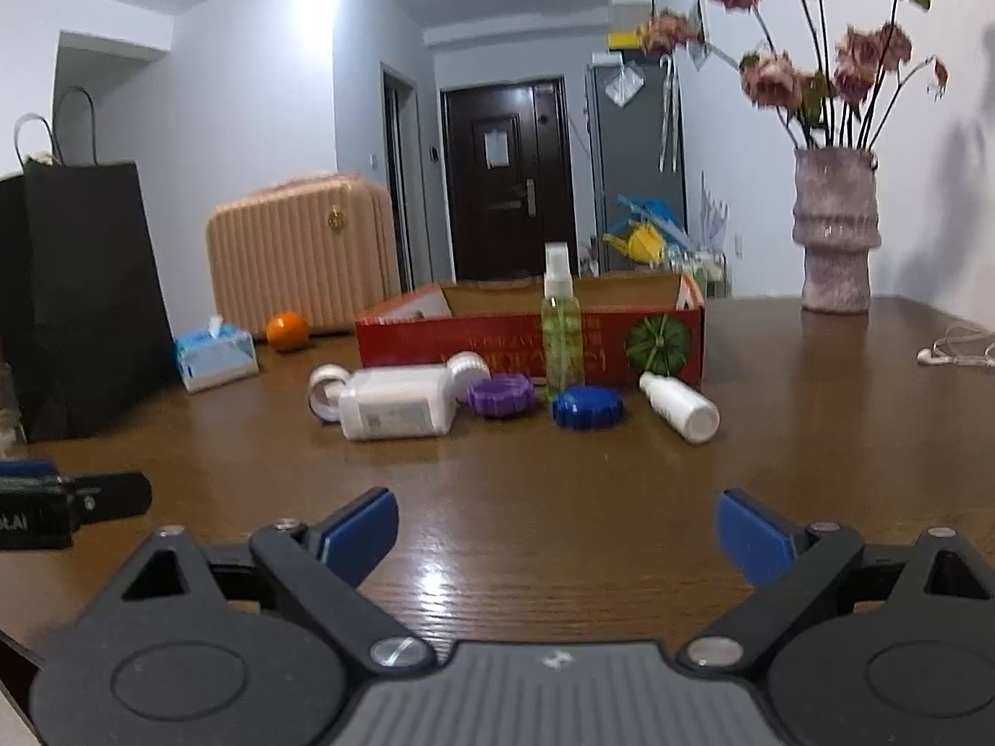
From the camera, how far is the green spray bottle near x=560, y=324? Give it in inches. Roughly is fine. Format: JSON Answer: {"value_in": 17}
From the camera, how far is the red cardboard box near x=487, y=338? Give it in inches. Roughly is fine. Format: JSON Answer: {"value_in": 19}
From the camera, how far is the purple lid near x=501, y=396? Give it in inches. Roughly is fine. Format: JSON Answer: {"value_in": 17}
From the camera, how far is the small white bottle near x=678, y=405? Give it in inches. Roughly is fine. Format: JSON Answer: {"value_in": 15}
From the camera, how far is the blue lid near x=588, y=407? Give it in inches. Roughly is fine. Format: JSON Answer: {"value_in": 16}
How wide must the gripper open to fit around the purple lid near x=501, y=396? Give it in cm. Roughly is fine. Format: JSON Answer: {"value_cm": 6}
